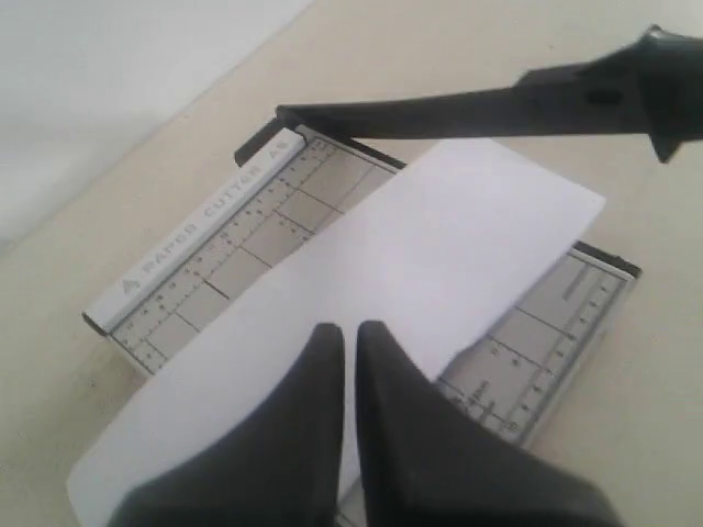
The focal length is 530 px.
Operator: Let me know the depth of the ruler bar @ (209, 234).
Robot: about 31.6 centimetres
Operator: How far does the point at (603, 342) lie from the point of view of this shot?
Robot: about 28.2 centimetres
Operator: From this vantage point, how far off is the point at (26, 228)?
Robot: about 40.3 centimetres
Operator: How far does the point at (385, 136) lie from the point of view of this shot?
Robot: about 31.2 centimetres
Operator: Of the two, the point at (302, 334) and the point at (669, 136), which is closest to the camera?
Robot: the point at (669, 136)
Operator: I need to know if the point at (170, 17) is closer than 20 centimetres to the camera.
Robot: nope
